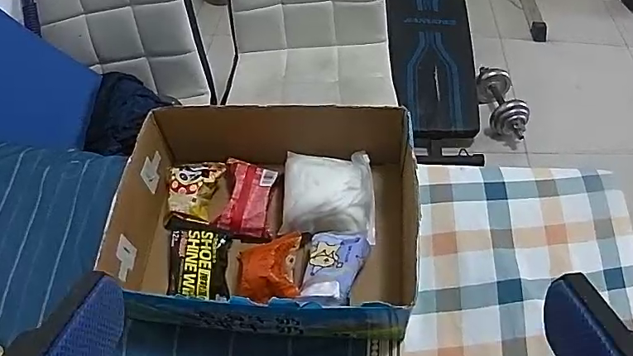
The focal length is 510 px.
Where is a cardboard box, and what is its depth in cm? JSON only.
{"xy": [177, 133], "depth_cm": 66.5}
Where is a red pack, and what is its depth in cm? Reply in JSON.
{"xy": [251, 182], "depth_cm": 63.9}
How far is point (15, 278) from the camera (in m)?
0.584
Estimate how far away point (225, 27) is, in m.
2.071
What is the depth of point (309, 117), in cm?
63.0
